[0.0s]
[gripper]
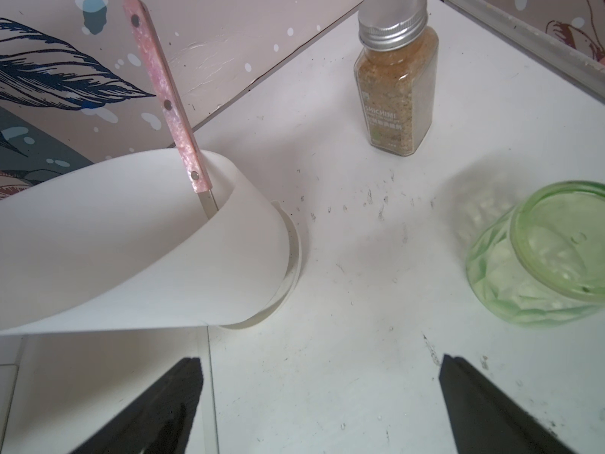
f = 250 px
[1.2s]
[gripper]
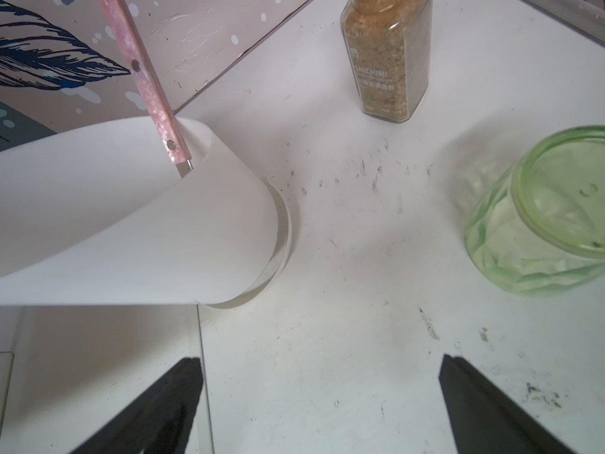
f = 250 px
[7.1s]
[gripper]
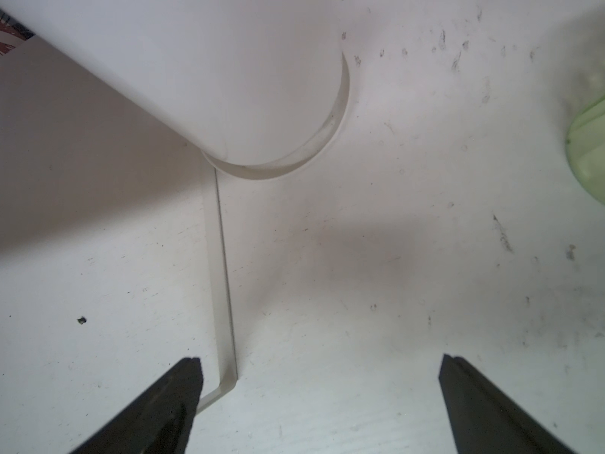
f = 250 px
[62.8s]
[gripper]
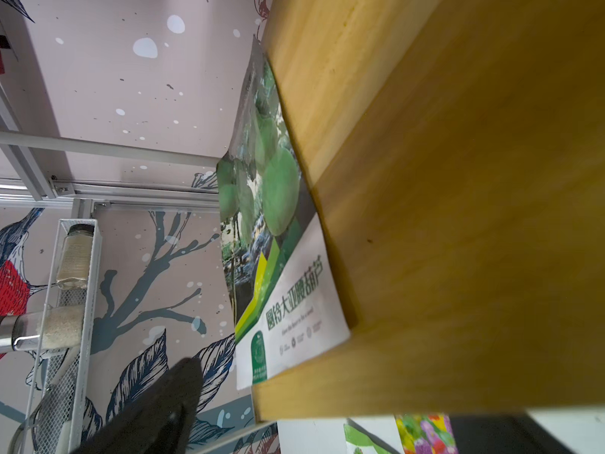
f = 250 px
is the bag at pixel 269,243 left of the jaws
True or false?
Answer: true
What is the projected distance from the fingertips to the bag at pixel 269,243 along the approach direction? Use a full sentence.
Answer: To be level with the bag at pixel 269,243, the gripper must still advance 6.1 cm.
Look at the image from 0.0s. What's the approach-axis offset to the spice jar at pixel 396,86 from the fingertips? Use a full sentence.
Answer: In the gripper's forward direction, the gap from the tips to the spice jar at pixel 396,86 measures 14.1 cm.
